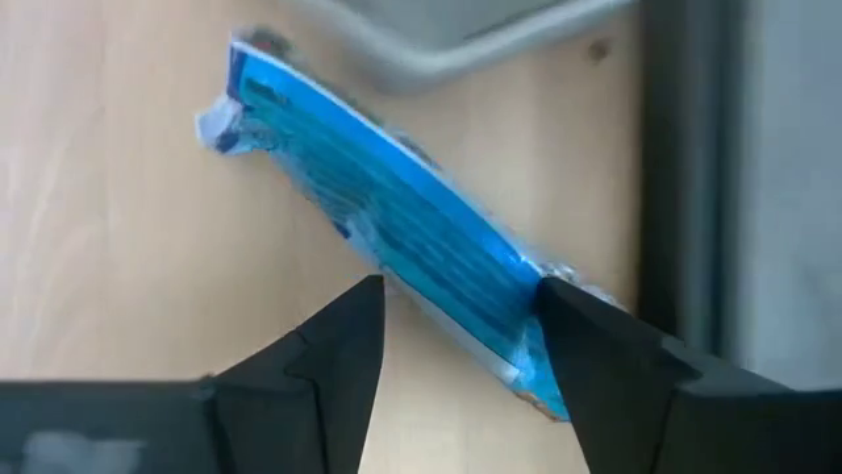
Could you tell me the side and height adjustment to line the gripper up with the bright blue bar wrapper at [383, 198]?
Centering the claw on the bright blue bar wrapper at [383, 198] means moving it 0.7 inches to the left and 1.2 inches up.
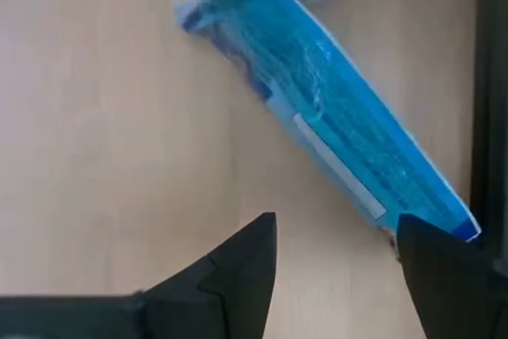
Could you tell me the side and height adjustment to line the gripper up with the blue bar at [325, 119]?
Centering the claw on the blue bar at [325, 119] means moving it 0.1 inches to the left and 1.4 inches up.
